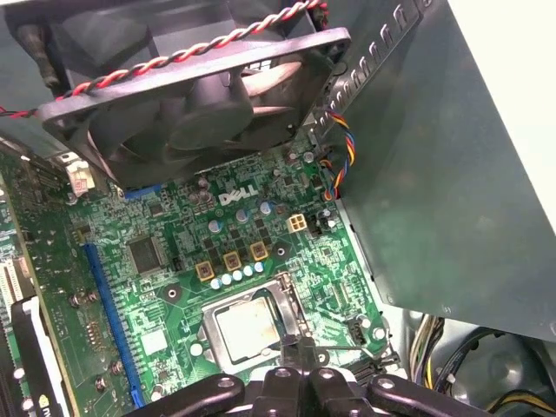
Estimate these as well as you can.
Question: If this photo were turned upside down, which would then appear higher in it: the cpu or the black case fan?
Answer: the cpu

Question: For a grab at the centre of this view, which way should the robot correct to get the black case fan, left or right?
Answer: left

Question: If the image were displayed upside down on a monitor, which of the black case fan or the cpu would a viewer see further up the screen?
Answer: the cpu

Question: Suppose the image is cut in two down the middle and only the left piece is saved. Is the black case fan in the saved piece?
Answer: yes

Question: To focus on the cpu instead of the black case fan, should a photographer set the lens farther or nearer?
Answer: farther

